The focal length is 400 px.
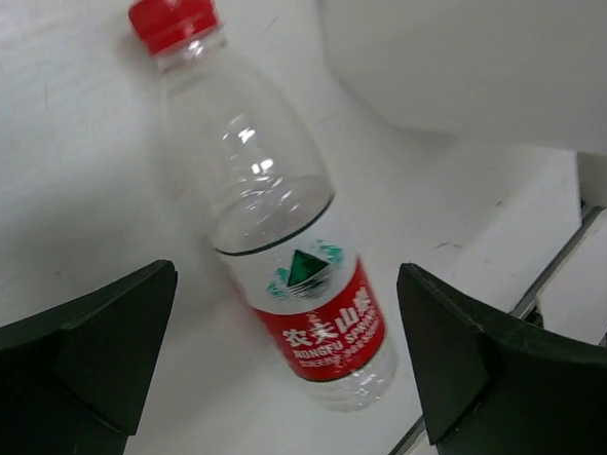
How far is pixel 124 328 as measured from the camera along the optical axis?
0.358 ft

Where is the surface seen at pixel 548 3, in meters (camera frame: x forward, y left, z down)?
(0.123, -0.075, -0.069)

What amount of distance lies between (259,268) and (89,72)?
11.0 cm

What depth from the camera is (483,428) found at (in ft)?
0.263

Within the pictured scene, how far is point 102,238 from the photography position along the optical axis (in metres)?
0.183

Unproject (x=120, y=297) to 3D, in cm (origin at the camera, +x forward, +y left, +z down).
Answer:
(10.6, 4.9, 1.9)

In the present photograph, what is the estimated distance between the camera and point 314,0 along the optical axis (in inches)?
8.71

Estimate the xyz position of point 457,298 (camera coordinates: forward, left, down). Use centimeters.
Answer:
(10.5, -4.0, 1.8)

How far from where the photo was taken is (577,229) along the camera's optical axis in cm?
50.3

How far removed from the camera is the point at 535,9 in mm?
127

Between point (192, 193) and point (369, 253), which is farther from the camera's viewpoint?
point (369, 253)

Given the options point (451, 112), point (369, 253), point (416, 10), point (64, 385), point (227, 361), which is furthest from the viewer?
point (369, 253)

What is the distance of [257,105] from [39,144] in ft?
0.327

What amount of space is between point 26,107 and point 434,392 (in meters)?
0.179

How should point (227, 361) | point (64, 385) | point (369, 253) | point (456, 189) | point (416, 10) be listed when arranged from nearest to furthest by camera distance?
1. point (64, 385)
2. point (416, 10)
3. point (227, 361)
4. point (369, 253)
5. point (456, 189)

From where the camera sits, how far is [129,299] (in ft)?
0.367

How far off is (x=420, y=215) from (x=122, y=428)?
257 mm

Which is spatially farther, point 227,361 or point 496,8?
point 227,361

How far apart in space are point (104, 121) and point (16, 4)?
5.0 cm

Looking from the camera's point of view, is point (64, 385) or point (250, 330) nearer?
point (64, 385)

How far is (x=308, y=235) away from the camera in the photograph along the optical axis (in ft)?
0.585

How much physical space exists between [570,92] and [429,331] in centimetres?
9.7

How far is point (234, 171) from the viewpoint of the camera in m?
0.183
